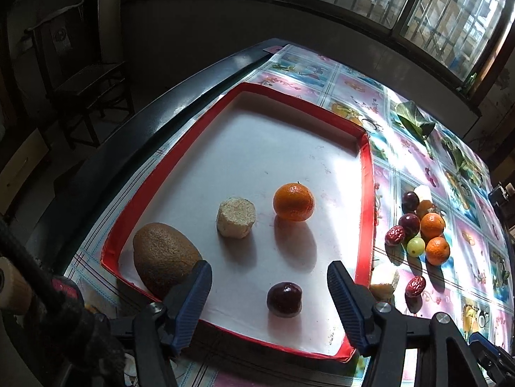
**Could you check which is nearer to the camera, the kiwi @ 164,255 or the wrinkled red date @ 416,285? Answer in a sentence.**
Of the kiwi @ 164,255 and the wrinkled red date @ 416,285, the shallower in depth is the kiwi.

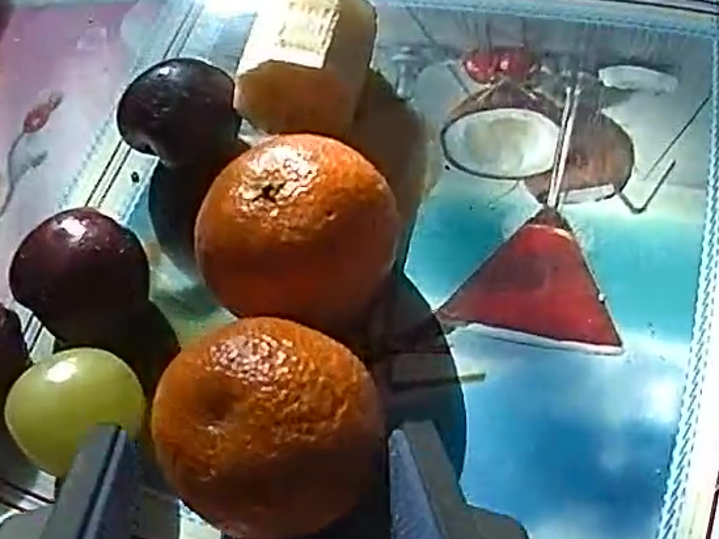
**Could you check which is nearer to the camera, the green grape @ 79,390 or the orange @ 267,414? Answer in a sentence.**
Of the green grape @ 79,390 and the orange @ 267,414, the shallower in depth is the orange.

